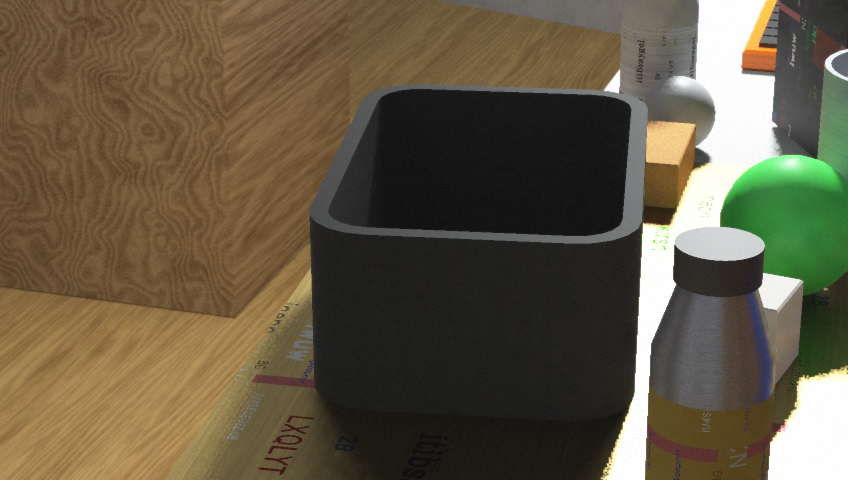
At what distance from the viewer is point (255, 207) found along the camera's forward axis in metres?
3.191

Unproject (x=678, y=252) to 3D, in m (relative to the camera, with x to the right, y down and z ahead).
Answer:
(0.085, 0.004, 0.646)

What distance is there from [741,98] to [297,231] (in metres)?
2.227

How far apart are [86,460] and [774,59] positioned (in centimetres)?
168.7

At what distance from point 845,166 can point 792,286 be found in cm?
11.6

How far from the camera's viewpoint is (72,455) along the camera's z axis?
274.1cm

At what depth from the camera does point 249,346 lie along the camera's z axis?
10.068 feet

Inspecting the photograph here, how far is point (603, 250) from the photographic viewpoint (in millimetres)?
780

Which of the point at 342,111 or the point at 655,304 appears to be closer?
the point at 655,304

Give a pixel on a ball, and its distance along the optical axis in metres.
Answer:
[682,104], 1.093 metres

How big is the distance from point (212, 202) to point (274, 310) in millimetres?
221

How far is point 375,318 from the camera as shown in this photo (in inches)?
31.48

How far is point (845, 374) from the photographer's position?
33.30 inches

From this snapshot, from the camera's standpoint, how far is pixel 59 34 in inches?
120.86

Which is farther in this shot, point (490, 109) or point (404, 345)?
point (490, 109)

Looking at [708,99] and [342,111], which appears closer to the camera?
[708,99]

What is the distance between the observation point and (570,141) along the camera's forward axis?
96.3 centimetres

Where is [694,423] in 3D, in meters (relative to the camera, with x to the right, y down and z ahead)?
(0.091, 0.062, 0.654)
